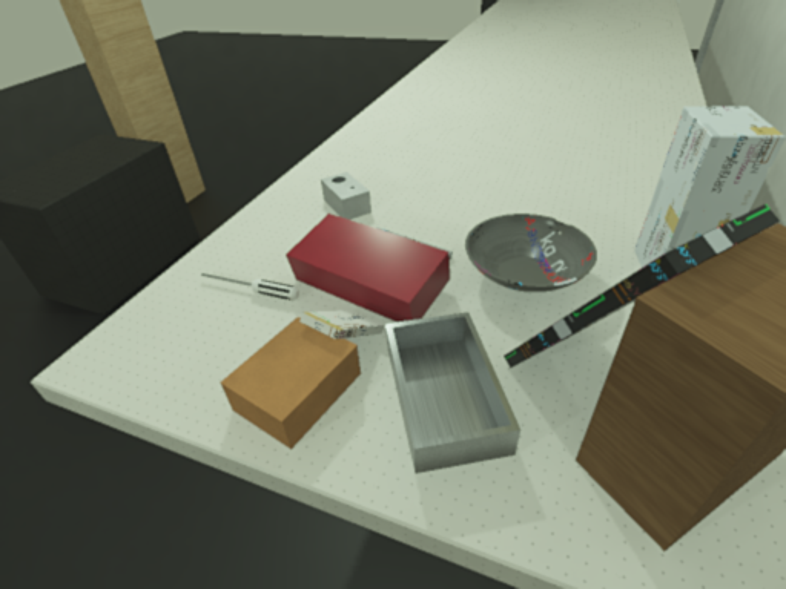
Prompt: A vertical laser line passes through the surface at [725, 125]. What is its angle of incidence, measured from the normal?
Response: 0°

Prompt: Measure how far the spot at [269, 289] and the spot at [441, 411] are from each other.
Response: 8.7 inches

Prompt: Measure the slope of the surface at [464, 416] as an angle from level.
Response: 0°

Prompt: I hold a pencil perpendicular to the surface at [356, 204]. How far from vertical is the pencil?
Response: 89°

